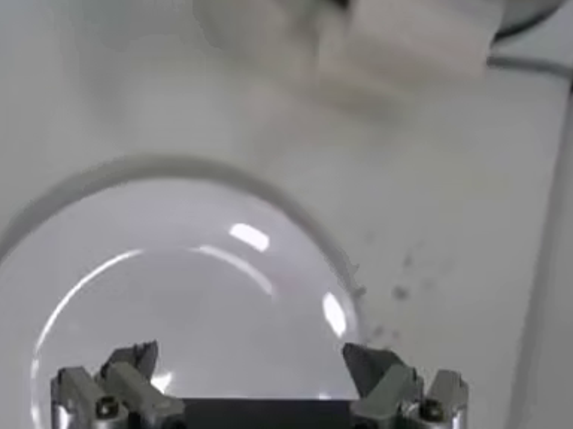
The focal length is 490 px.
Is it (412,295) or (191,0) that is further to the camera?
(412,295)

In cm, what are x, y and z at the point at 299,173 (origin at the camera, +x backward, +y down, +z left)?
(-44.2, -3.6, -1.0)

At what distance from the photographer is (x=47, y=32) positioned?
370 mm

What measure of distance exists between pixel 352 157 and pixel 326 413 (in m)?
0.329

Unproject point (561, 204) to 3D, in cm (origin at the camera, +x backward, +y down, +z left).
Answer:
(-53.8, -0.9, -28.1)

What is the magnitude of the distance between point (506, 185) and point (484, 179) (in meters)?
0.028

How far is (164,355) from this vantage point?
37.7cm

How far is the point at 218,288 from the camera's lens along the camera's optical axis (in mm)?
395

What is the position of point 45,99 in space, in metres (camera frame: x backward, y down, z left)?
(-0.365, -0.091, 0.188)

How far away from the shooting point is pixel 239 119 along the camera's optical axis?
42.5 cm

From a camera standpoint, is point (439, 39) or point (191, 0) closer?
point (439, 39)

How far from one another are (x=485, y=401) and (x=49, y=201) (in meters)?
0.447

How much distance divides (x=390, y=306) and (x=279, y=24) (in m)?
0.269

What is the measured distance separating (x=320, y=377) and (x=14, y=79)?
0.347 metres

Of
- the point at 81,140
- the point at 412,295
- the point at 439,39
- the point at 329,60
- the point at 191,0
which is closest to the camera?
the point at 439,39

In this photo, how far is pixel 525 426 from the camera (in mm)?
500

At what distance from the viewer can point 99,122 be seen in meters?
0.379

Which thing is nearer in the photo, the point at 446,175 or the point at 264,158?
the point at 264,158

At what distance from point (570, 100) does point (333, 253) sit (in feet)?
1.090

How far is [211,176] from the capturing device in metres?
0.411

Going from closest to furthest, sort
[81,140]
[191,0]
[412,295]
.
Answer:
[81,140] → [191,0] → [412,295]

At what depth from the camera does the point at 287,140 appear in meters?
0.440

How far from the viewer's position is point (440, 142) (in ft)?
1.643
